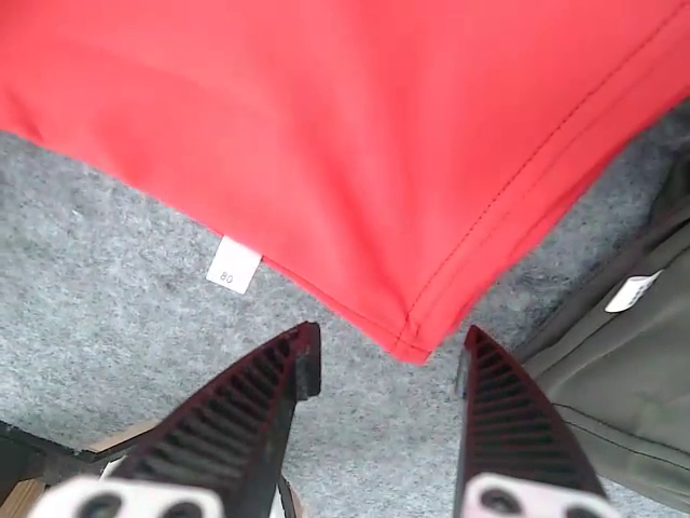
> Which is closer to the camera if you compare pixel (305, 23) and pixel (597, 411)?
Pixel (305, 23)
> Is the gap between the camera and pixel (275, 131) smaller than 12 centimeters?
No
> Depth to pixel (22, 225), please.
19.4 centimeters
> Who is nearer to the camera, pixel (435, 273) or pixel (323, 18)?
Pixel (323, 18)
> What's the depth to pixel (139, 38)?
15.2 centimeters
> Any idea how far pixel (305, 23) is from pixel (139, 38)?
5.3 centimeters
